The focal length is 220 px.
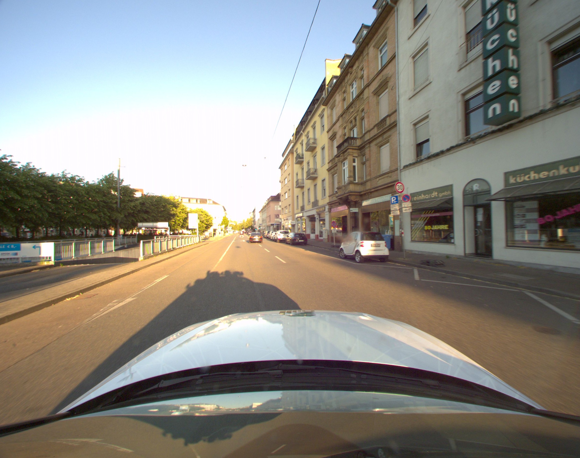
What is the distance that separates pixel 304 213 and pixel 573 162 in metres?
28.6

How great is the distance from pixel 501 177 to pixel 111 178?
3650 centimetres

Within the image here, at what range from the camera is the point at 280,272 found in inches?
314

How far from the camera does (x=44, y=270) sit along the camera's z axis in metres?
10.0

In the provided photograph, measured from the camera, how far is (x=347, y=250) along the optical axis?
11.9 meters

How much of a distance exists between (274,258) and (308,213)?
2077 cm

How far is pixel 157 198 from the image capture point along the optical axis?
35.9 metres

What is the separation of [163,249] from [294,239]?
39.7 feet

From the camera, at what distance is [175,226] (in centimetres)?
3886

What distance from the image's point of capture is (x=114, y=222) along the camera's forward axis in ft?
87.9

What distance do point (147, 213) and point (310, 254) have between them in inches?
1144

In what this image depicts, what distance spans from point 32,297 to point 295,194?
119ft

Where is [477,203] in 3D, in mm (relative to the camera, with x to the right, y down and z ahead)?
(8013, -1028, 9487)

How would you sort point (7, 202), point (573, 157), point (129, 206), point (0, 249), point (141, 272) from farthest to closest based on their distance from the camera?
point (129, 206) > point (7, 202) > point (0, 249) > point (141, 272) > point (573, 157)

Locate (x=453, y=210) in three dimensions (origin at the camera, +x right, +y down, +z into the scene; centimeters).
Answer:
(766, -80, 1044)

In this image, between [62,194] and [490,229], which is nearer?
[490,229]

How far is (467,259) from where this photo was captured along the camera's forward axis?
9.80 meters

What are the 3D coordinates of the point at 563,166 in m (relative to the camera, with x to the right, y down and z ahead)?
(8.49, -1.90, 6.85)

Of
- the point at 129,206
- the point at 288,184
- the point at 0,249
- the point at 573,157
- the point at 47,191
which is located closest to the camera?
the point at 573,157

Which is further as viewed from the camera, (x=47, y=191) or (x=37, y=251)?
(x=47, y=191)

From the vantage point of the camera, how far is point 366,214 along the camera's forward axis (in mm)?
18055

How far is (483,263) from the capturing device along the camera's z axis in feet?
28.8
